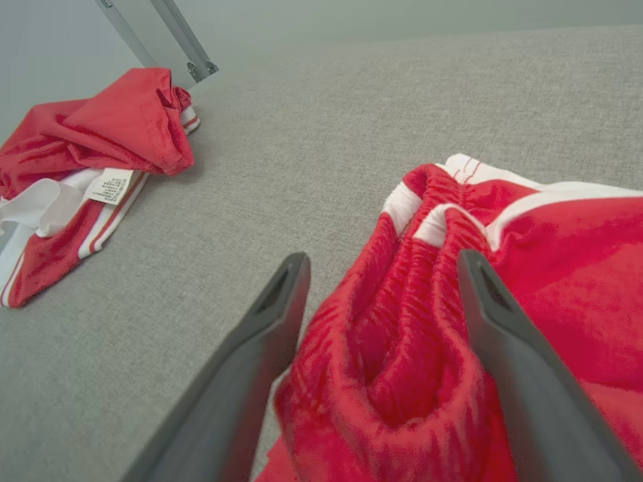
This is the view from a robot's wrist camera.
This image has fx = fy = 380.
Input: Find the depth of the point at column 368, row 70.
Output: 31.4 centimeters.
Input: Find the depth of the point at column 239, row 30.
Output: 83.5 centimeters.
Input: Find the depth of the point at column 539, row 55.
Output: 23.9 centimeters.
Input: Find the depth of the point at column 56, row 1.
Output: 74.9 centimeters.
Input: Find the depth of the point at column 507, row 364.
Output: 7.1 centimeters.
